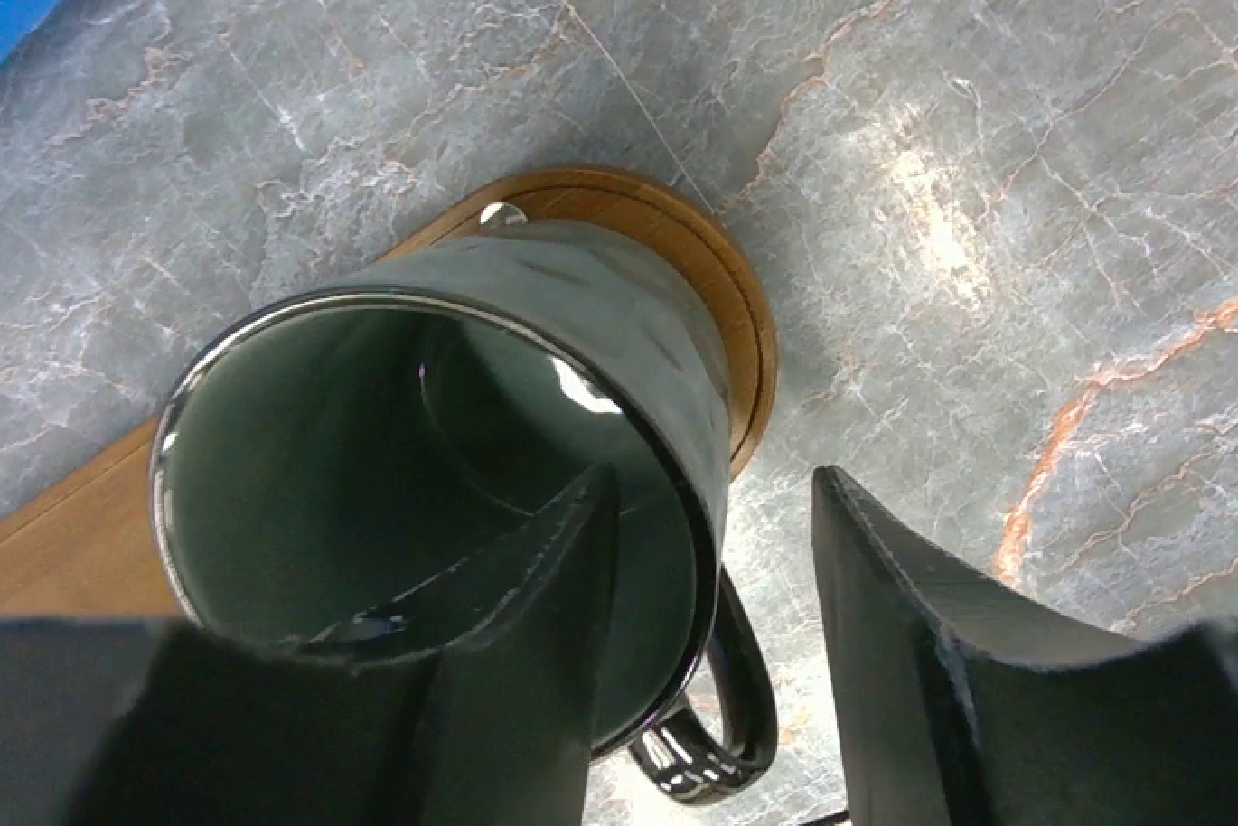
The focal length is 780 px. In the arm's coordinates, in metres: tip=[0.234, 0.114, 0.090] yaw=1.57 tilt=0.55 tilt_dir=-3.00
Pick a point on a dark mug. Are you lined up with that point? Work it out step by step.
Dark mug: pixel (611, 320)
Going straight down, the gripper lands at: (714, 482)
Error right in the image ≈ -0.015 m
Error up in the image ≈ 0.036 m
Image right, in the arm's axes = (cos(yaw), sin(yaw)) = (cos(1.57), sin(1.57)) = (0.001, 1.000)
Image up, in the arm's axes = (-sin(yaw), cos(yaw)) = (-1.000, 0.001)
Move = error right × image right + error up × image up = -0.015 × (0.001, 1.000) + 0.036 × (-1.000, 0.001) = (-0.036, -0.015) m
Target = tip + move = (0.234, 0.114) + (-0.036, -0.015) = (0.198, 0.099) m
Distance to move = √((-0.036)² + (-0.015)²) = 0.039 m
Lined up (within 0.02 m)? 0.039 ≥ 0.02, so no
